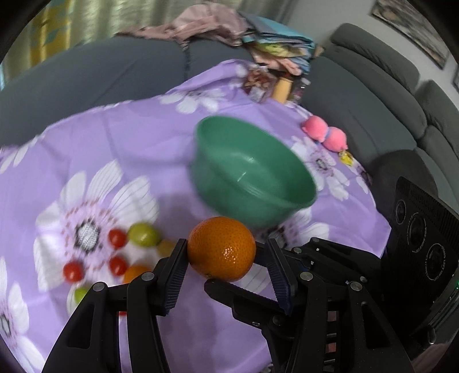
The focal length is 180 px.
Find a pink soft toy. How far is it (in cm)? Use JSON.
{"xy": [326, 134], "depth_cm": 52.5}
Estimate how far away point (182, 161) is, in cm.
31.0
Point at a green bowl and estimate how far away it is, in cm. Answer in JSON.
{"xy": [252, 172], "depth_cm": 34.8}
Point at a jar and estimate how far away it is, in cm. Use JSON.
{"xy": [282, 87], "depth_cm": 61.9}
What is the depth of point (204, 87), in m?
0.522
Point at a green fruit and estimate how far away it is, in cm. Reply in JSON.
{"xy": [143, 234], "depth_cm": 20.2}
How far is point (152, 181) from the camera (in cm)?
24.9
